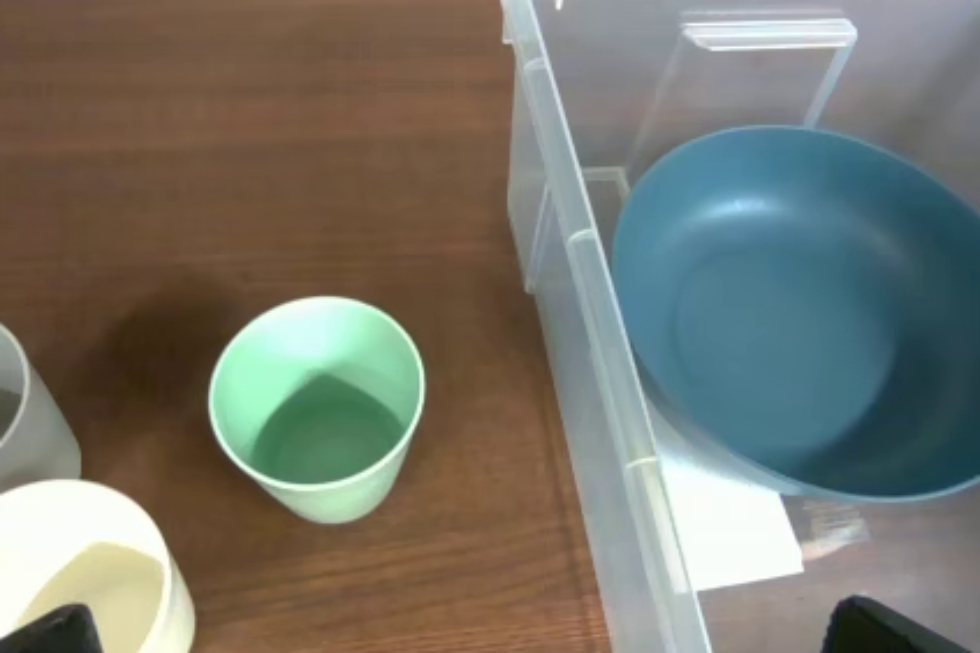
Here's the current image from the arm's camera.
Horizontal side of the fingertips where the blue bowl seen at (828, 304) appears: right
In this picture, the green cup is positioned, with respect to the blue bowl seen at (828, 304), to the left.
